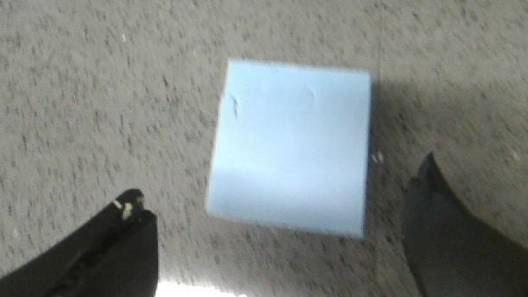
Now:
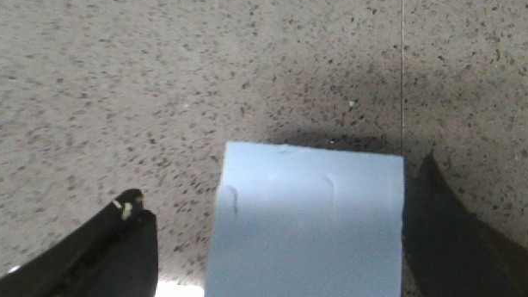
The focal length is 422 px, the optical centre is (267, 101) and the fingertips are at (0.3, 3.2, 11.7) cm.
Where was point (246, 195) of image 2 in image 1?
[244, 105]
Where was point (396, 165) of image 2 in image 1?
[365, 82]
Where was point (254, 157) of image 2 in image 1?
[251, 74]
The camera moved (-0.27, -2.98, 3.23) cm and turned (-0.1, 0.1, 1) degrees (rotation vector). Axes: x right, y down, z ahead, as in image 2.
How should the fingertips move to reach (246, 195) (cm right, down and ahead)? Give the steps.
In image 1: (244, 105)
Lens distortion: small
With the camera's turn undone = (244, 105) rotated by (0.1, -0.1, -1) degrees = (243, 105)
Shift in y = 105 - 195 = -90 px
Pixels from centre = 105 - 101 = 4 px
Depth = (focal length * move down - pixels from centre * move ahead) / shift = (422 * (-2.98) - 4 * 3.23) / (-90) = (-1257.56 - 12.92) / (-90) = -1270.48 / (-90) = 14.1 cm
Right of the camera = (x - centre x) * depth / focal length = (246 - 267) * 14.1 / 422 = -0.7 cm
Down from the camera = (y - centre y) * depth / focal length = (195 - 101) * 14.1 / 422 = 3.1 cm
From the fingertips = (right, down, depth) - fingertips = (-0.7, 3.1, 14.1) - (0.3, 3.2, 11.7) = (-1.0, -0.1, 2.4) cm
Between the fingers? no
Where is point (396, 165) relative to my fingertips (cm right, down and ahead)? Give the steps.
In image 1: (365, 82)
Lens distortion: small
With the camera's turn undone = (365, 82) rotated by (0.1, -0.1, -1) degrees = (364, 80)
Shift in y = 80 - 165 = -85 px
Pixels from centre = 80 - 101 = -21 px
Depth = (focal length * move down - pixels from centre * move ahead) / shift = (422 * (-2.98) - (-21) * 3.23) / (-85) = (-1257.56 - (-67.83)) / (-85) = -1189.73 / (-85) = 14.0 cm
Right of the camera = (x - centre x) * depth / focal length = (396 - 267) * 14.0 / 422 = 4.3 cm
Down from the camera = (y - centre y) * depth / focal length = (165 - 101) * 14.0 / 422 = 2.1 cm
From the fingertips = (right, down, depth) - fingertips = (4.3, 2.1, 14.0) - (0.3, 3.2, 11.7) = (4.0, -1.1, 2.3) cm
Between the fingers? no
